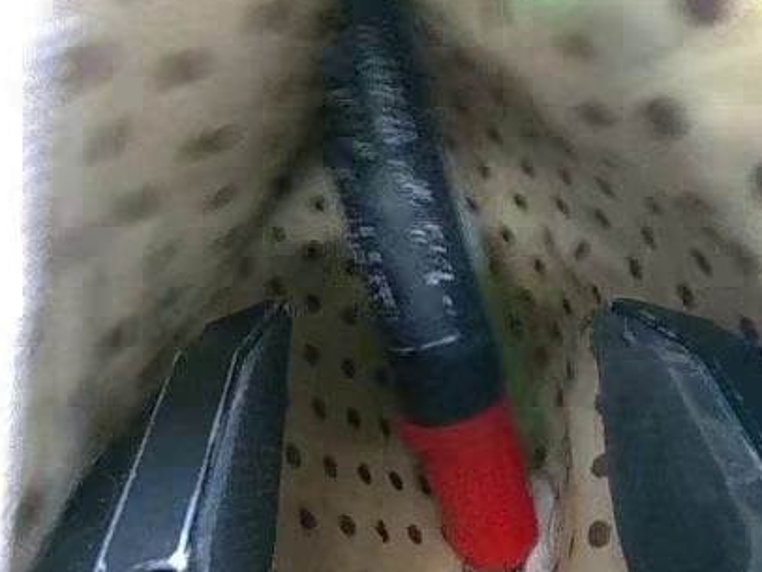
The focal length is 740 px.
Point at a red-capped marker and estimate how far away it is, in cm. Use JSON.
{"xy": [411, 286], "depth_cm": 9.9}
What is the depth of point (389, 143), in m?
0.091
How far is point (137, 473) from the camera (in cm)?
6.1
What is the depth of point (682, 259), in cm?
9.1
